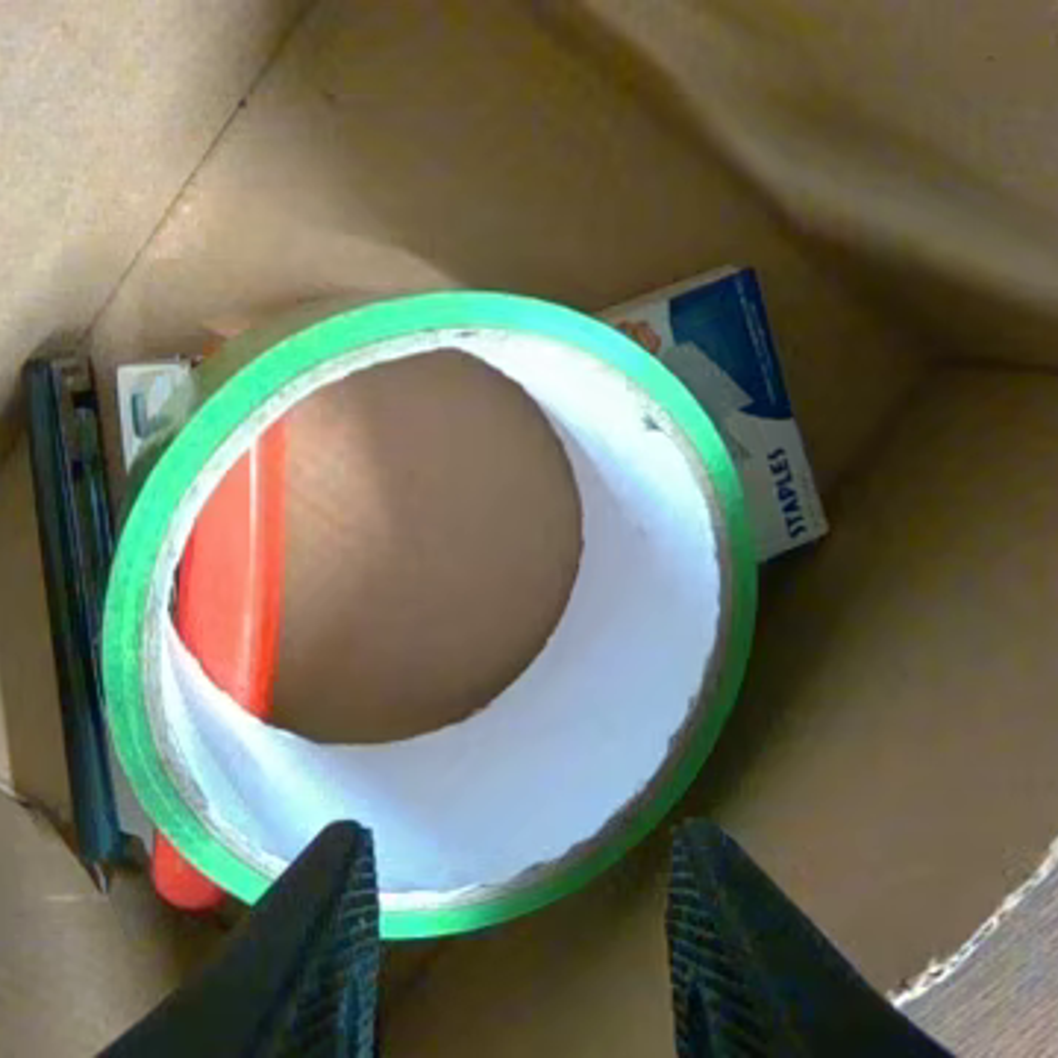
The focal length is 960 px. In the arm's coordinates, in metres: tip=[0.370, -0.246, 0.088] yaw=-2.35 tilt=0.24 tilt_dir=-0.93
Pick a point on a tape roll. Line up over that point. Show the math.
Tape roll: pixel (509, 797)
Where the gripper would land: (512, 600)
Offset right in the picture ≈ 0.000 m
Offset up in the picture ≈ -0.024 m
Picture right, in the arm's axes = (cos(yaw), sin(yaw)) = (cos(-2.35), sin(-2.35)) = (-0.703, -0.711)
Picture up, in the arm's axes = (-sin(yaw), cos(yaw)) = (0.711, -0.703)
Move = offset right * picture right + offset up * picture up = 0.000 * (-0.703, -0.711) + (-0.024) * (0.711, -0.703) = (-0.017, 0.017) m
New position = tip + move = (0.370, -0.246) + (-0.017, 0.017) = (0.353, -0.229) m
Distance to move = sqrt((-0.017)^2 + 0.017^2) = 0.024 m
Lined up before moving (within 0.02 m)? 0.024 >= 0.02, so no
